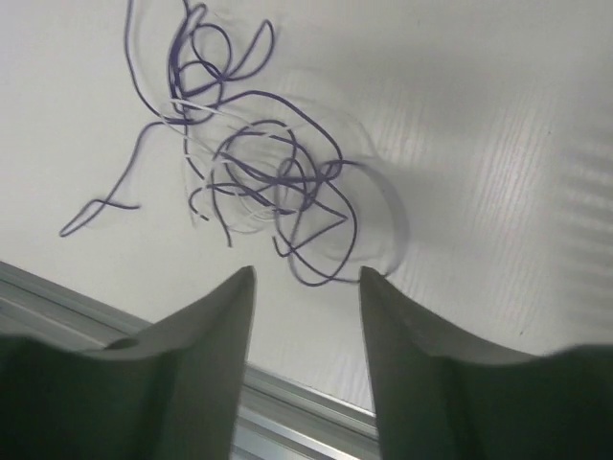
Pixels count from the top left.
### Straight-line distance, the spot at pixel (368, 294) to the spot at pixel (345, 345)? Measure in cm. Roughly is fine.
The estimated distance from the spot at pixel (345, 345) to the spot at pixel (368, 294) is 13 cm.

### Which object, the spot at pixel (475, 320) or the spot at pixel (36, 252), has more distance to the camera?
Between the spot at pixel (475, 320) and the spot at pixel (36, 252), the object deeper in the scene is the spot at pixel (36, 252).

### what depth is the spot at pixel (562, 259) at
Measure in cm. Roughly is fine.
The depth of the spot at pixel (562, 259) is 19 cm.

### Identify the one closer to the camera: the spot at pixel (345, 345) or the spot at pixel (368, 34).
Weighing the spot at pixel (345, 345) against the spot at pixel (368, 34) for camera distance, the nearer is the spot at pixel (368, 34).

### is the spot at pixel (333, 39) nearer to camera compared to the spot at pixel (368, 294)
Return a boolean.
False

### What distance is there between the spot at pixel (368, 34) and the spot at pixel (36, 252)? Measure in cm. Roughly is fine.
The Euclidean distance from the spot at pixel (368, 34) to the spot at pixel (36, 252) measures 32 cm.

